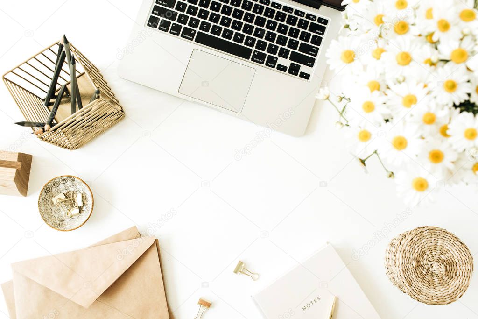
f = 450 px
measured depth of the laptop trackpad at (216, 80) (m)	0.715
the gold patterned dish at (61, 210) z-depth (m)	0.721
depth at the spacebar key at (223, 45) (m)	0.711
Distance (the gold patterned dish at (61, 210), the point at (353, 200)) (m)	0.474
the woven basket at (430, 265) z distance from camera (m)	0.668
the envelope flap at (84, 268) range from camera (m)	0.709
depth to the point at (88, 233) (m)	0.737
